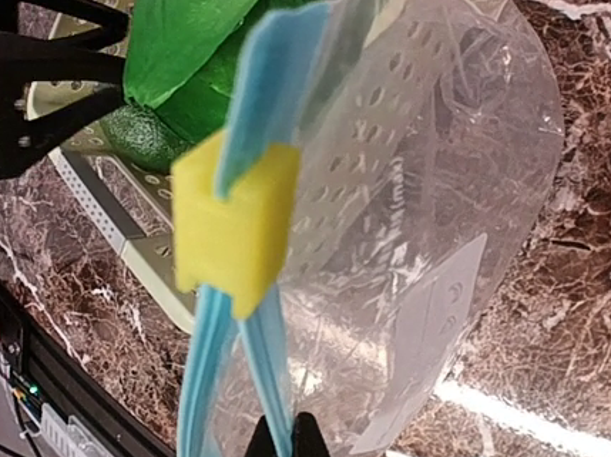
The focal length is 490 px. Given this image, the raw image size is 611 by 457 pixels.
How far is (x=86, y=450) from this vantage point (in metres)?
0.39

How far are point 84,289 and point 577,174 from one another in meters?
0.37

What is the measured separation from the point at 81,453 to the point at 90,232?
21.8cm

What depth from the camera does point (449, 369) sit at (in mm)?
218

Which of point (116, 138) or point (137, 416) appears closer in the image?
point (116, 138)

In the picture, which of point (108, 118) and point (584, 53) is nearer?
point (584, 53)

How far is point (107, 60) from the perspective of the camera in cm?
18.5

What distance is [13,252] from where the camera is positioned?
0.46m

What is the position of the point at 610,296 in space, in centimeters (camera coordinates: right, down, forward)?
(12.9, 3.1, 17.8)

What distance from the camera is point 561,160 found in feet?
0.61

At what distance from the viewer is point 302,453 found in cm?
7.9

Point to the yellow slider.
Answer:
(235, 221)

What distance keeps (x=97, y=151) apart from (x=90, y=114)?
60mm

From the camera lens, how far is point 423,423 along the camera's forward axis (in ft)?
0.74

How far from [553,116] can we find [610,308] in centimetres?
8.5

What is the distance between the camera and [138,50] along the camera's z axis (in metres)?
0.17

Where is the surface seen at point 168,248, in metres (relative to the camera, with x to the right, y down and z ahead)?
(-0.063, 0.010, 0.218)
